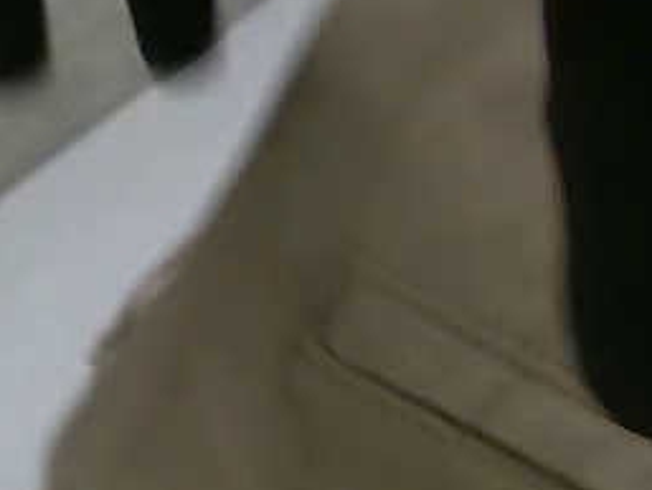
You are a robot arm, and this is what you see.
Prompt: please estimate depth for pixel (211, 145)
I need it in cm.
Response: 60.4 cm

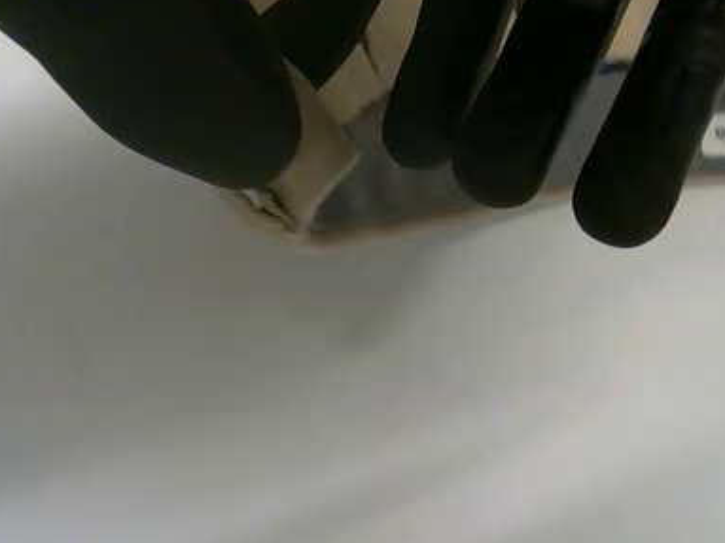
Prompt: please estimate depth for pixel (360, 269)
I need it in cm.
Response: 24.7 cm

